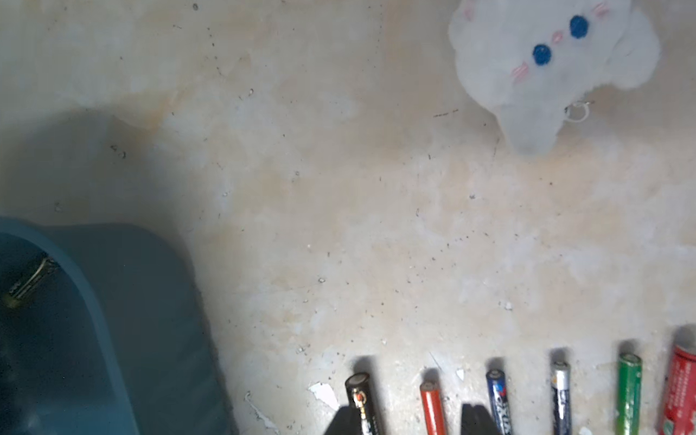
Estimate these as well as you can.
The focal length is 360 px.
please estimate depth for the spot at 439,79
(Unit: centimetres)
roughly 17.7cm
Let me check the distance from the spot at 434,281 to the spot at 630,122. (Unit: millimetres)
roughly 116mm
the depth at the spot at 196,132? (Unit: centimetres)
roughly 21.5cm
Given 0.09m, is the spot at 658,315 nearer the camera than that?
no
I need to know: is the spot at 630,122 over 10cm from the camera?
yes
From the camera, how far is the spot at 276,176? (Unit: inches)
roughly 8.1in
